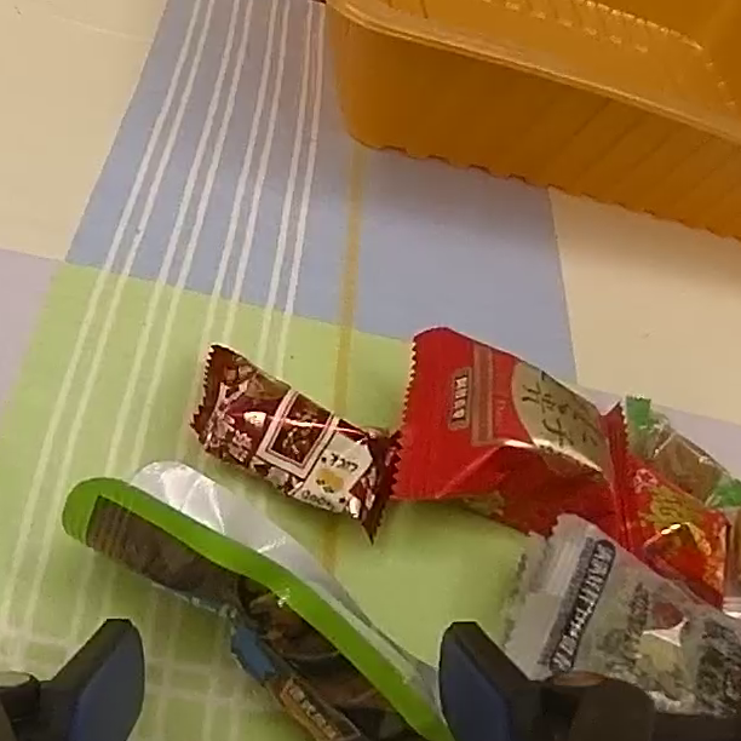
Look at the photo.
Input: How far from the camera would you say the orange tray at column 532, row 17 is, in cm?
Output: around 37.6 cm
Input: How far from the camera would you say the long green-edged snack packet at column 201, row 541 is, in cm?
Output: around 15.0 cm
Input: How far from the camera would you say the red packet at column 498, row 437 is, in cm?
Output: around 19.2 cm
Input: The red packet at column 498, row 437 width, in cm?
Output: around 4.9 cm
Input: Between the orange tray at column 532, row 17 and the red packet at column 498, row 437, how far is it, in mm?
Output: around 271 mm
